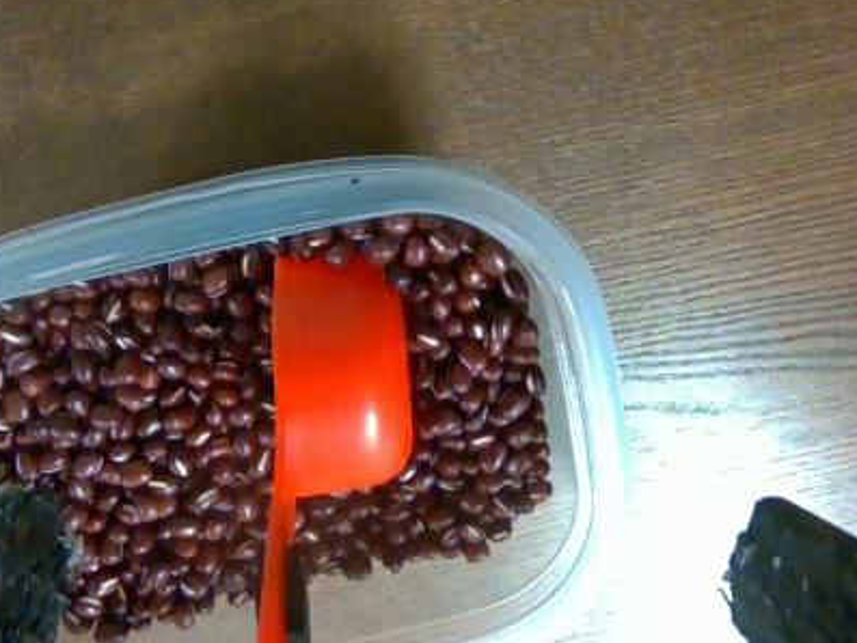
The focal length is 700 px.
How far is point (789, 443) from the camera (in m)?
0.230
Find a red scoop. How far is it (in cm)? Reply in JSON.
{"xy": [342, 391], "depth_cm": 14.8}
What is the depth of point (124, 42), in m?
0.192
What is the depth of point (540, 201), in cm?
20.7
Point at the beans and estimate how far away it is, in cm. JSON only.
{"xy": [137, 421], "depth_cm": 16.6}
